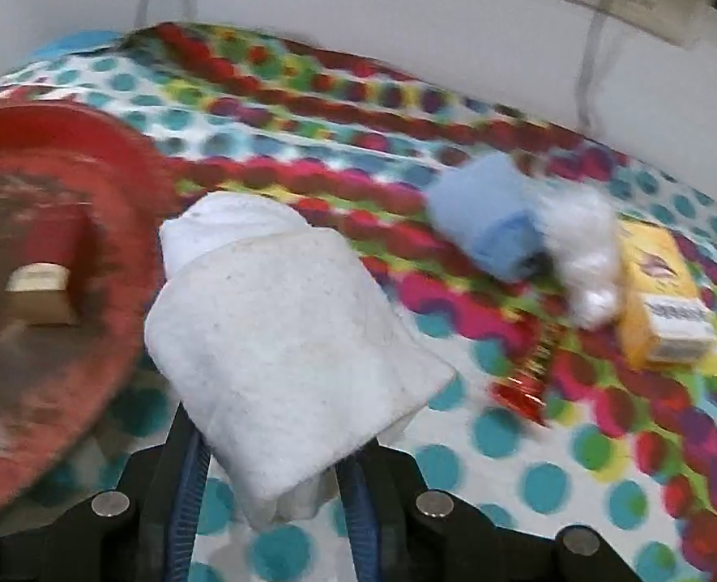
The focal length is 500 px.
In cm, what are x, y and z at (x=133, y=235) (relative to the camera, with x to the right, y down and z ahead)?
(-12.7, -3.2, 26.2)

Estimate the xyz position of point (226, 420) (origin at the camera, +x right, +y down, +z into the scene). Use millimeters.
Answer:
(-24, 24, 88)

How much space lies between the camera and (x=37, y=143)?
0.304 meters

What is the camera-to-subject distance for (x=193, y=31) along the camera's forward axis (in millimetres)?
367

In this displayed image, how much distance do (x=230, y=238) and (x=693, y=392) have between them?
0.264 meters

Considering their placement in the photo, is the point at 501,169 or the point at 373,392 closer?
the point at 373,392

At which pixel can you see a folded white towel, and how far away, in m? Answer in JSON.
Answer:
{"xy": [290, 333], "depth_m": 0.094}

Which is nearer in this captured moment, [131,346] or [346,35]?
[131,346]

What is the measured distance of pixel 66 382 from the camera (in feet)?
0.651

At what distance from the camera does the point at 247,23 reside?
1.283 feet

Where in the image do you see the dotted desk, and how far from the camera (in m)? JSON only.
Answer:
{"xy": [557, 462], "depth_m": 0.204}

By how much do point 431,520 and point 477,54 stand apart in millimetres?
368

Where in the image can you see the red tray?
(104,373)

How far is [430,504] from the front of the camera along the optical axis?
0.079 m

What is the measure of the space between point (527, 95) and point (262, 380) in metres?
0.365

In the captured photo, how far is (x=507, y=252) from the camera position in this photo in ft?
0.796

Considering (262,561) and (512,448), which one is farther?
(512,448)

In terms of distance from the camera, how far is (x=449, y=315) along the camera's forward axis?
9.90 inches

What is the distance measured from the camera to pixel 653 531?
0.183m

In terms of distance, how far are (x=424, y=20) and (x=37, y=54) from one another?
1.194 ft
